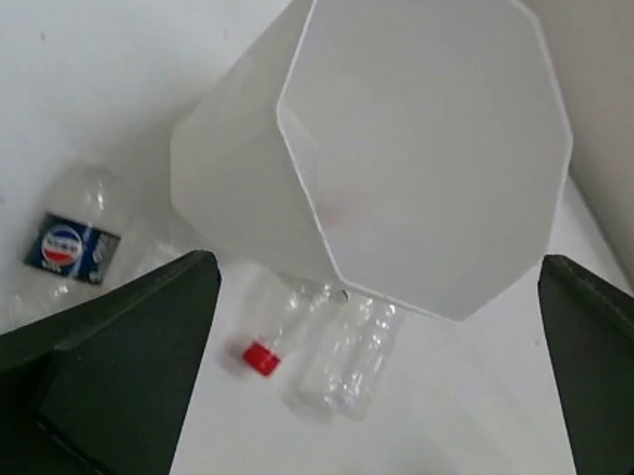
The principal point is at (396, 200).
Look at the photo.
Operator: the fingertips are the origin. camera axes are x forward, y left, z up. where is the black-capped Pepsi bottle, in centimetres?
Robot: (27.9, 22.2, 1.0)
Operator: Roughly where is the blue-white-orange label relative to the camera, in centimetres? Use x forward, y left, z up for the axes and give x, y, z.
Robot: (41.7, 23.3, -3.6)
